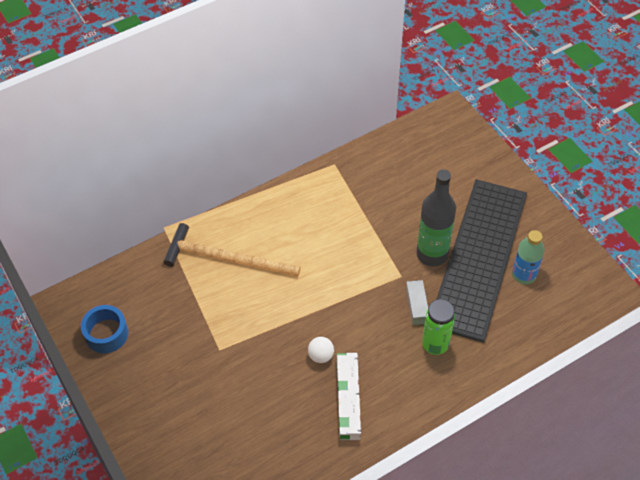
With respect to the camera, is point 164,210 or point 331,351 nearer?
point 331,351

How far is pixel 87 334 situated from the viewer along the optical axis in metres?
2.238

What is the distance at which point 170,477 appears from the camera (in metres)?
2.102

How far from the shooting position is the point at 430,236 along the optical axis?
2.287 m

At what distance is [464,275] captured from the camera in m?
2.353

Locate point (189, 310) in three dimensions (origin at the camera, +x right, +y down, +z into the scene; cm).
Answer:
(-29.8, 16.1, 232.5)

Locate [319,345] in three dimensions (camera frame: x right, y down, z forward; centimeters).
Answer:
(-0.1, 22.9, 220.7)

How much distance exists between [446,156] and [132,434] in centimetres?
103.5

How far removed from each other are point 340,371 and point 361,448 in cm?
17.1

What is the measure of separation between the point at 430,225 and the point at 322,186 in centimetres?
37.0

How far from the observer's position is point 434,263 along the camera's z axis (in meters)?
2.373

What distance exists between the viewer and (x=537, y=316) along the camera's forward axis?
7.565ft

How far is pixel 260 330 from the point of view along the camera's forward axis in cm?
229.3

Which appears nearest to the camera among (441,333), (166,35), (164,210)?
(441,333)

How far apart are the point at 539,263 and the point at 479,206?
0.783ft

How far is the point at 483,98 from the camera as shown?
372.8cm
